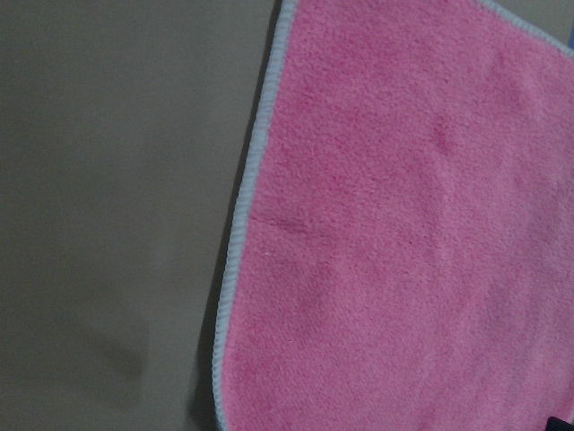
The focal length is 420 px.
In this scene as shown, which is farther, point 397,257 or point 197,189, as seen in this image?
point 397,257

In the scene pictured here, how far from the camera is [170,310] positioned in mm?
164

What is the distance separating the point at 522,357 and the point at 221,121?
21.2 cm

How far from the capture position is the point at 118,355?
0.521 ft

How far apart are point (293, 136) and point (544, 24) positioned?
159 millimetres

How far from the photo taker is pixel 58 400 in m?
0.152

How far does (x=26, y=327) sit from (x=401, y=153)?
0.166 m

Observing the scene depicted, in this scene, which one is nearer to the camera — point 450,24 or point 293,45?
point 293,45

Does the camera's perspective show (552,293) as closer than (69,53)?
No

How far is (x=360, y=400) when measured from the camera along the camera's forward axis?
197 mm

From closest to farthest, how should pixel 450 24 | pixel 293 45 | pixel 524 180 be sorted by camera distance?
pixel 293 45 < pixel 450 24 < pixel 524 180

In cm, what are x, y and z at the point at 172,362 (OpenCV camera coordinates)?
(-4.6, 5.8, 16.7)

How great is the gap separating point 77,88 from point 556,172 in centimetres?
24.0

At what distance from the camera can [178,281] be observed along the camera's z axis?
164 mm

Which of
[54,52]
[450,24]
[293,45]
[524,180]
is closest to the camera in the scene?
[54,52]

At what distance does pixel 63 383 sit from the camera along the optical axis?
0.500 ft

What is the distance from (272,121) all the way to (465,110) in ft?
0.332

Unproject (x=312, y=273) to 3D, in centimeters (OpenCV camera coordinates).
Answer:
(1.1, 2.4, 18.1)

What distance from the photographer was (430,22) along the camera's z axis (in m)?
0.192

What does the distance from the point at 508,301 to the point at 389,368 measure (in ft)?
0.266

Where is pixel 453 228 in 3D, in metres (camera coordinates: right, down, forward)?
(0.083, 0.006, 0.208)

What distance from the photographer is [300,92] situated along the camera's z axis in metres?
0.172

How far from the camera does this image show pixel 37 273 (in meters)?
0.146
